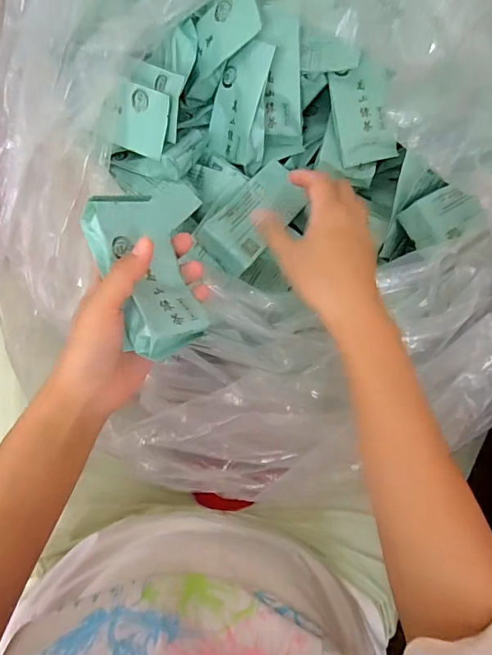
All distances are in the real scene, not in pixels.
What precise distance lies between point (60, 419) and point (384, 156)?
358mm

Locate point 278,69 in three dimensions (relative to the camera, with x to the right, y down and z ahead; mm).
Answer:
(30, -237, 416)

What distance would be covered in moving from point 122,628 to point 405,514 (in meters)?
0.189

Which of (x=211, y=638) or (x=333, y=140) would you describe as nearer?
(x=211, y=638)

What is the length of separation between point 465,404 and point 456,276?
109 mm

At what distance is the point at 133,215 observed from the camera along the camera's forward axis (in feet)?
1.094

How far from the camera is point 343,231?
0.329m

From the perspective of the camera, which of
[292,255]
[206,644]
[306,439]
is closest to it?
[206,644]

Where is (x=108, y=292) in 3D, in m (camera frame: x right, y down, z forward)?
(-0.089, -0.023, 0.295)

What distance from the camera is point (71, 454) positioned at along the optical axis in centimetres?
31.7

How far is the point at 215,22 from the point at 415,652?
1.666 feet

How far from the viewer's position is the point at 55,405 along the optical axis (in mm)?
296

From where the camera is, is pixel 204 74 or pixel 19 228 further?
pixel 204 74

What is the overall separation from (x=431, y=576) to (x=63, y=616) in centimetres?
25.5

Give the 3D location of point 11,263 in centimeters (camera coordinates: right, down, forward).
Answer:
(-18.3, -5.0, 35.6)

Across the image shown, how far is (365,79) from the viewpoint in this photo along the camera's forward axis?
1.398ft

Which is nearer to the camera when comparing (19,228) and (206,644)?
(206,644)

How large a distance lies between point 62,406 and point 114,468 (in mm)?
188

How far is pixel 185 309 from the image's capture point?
333 millimetres

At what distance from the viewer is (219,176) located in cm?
43.6

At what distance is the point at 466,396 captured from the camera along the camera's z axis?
33.9 cm

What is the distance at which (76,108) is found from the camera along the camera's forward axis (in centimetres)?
36.8

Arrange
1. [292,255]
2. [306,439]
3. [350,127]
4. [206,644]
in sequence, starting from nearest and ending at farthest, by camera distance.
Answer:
[206,644], [292,255], [306,439], [350,127]
